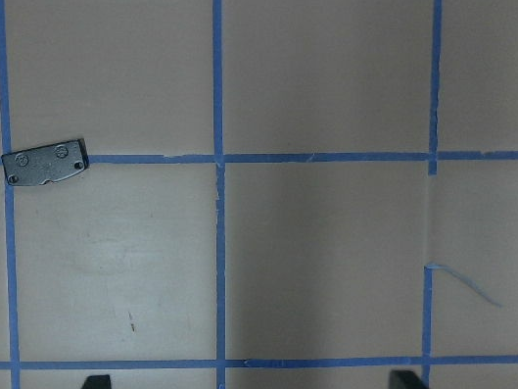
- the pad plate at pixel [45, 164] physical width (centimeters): 4
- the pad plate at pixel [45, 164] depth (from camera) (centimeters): 50
